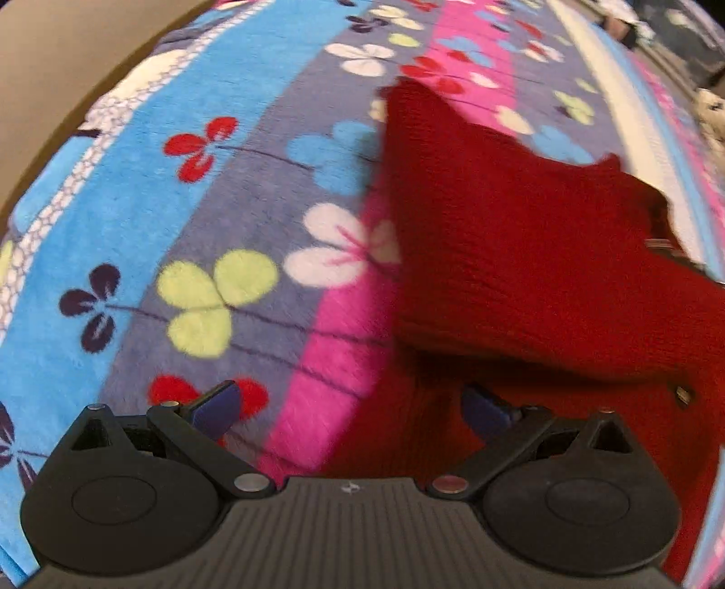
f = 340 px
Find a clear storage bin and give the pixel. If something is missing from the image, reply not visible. not visible
I want to know how far the spot at column 442, row 317 is from the spot at column 390, row 321. Use centimetres. 4.0 cm.
Estimate the real-world distance between the red knitted garment at pixel column 520, row 253 and the spot at column 340, row 361. Use centimetres. If something is missing from the image, reply not visible. 12.0 cm.
How far does the flowered blanket at pixel column 204, row 226 lie from the point of view of this shot? Use centimetres. If something is missing from the image, reply not visible. 18.8 cm.
